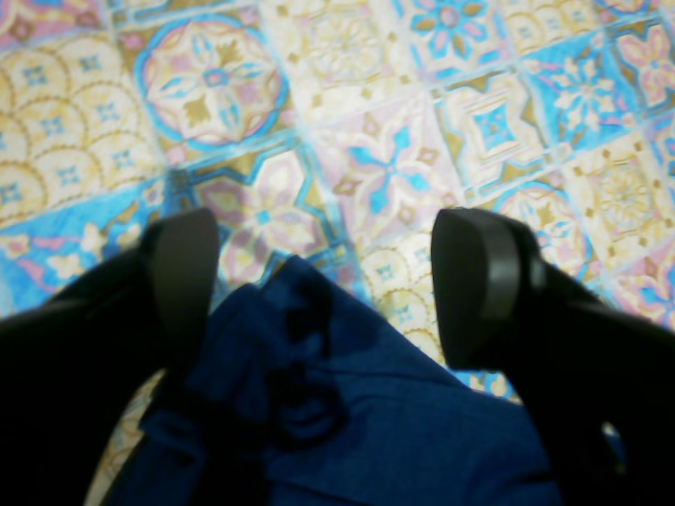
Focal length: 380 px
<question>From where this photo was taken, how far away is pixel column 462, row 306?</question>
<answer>It's about 3 inches away.</answer>
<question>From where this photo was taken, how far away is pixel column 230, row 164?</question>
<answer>It's about 9 inches away.</answer>
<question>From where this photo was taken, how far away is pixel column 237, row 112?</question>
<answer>It's about 9 inches away.</answer>
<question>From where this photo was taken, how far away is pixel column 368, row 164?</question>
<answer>It's about 10 inches away.</answer>
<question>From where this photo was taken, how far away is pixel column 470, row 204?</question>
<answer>It's about 10 inches away.</answer>
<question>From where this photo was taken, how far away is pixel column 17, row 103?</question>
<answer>It's about 8 inches away.</answer>
